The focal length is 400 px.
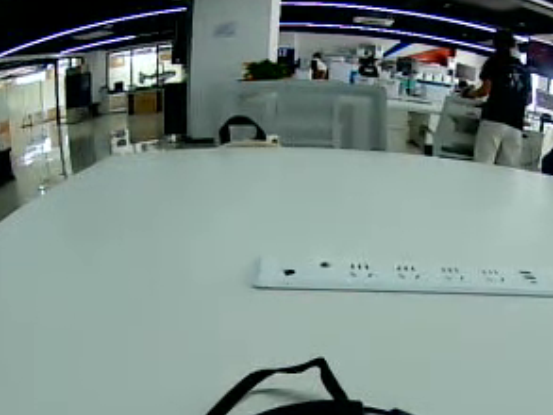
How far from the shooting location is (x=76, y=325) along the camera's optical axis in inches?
10.79

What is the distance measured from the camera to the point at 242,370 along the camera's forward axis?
0.225 meters

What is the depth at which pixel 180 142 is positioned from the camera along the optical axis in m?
5.161

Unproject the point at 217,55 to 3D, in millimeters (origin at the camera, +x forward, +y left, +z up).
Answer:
(4948, 823, 2014)

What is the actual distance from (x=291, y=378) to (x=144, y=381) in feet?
0.301

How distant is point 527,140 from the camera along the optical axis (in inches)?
103.89

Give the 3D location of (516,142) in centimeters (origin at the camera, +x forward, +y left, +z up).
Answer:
(242.2, -163.2, 54.5)

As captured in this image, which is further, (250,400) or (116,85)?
(116,85)

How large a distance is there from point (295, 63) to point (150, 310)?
20.917 ft

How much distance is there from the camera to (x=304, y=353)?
0.781 feet

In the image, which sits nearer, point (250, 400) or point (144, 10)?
point (250, 400)

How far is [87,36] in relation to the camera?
5.773 metres

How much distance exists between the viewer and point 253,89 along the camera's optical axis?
3.324ft

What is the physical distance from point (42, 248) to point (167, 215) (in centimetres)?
16.4

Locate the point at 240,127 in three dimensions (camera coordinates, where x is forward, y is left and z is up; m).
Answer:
(0.926, 0.088, 0.190)

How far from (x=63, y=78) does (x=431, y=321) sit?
7.123m

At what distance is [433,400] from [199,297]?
0.193 metres

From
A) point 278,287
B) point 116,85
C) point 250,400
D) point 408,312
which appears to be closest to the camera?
point 250,400

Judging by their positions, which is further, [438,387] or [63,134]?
[63,134]

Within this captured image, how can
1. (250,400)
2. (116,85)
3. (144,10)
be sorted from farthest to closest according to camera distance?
(116,85)
(144,10)
(250,400)

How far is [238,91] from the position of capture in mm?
1043

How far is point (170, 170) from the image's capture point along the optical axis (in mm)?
726

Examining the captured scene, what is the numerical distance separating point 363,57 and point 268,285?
6.141 m
